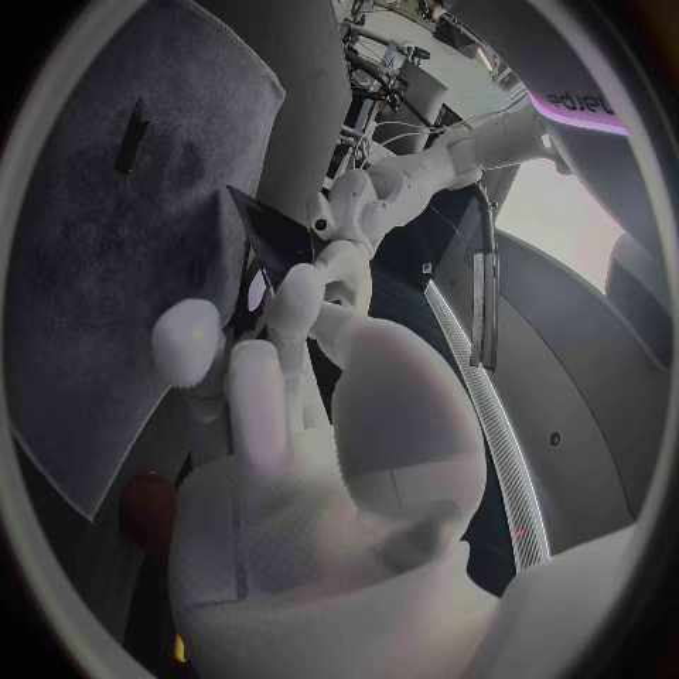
What's the difference between how far the spot at pixel [389, 309] is and how far the spot at pixel [229, 211] is from the camera (inches)? -> Relative to the spot at pixel [229, 211], the spot at pixel [389, 309] is further back by 68.9 inches.
how far between the spot at pixel [229, 211] and the spot at pixel [215, 200]
Report lengths in inches. -> The 3D distance between the spot at pixel [229, 211] and the spot at pixel [215, 200] comes to 1.3 inches.
Tell me the distance from the viewpoint to the spot at pixel [215, 200]. Report lengths in inches. -> From the lens, the spot at pixel [215, 200] is about 6.5 inches away.
How far apart are the spot at pixel [222, 273] and the spot at pixel [419, 299] in real space, point to point (inches)? -> The distance separating the spot at pixel [222, 273] and the spot at pixel [419, 299] is roughly 112.3 inches.
How far away does the spot at pixel [419, 299] sit from the point where this was shot (inches)? -> The depth of the spot at pixel [419, 299] is 105.1 inches.
Give me the depth of the spot at pixel [501, 348]. Report lengths in inches. -> The distance from the camera to the spot at pixel [501, 348] is 53.9 inches.
how far is the spot at pixel [266, 173] from the spot at pixel [501, 348] in real life
Report lengths in inches. -> The spot at pixel [266, 173] lies at a distance from the spot at pixel [501, 348] of about 79.7 inches.
What's the range from the camera to the spot at pixel [222, 273] (inches)? -> The camera sees the spot at pixel [222, 273] at a depth of 9.3 inches.
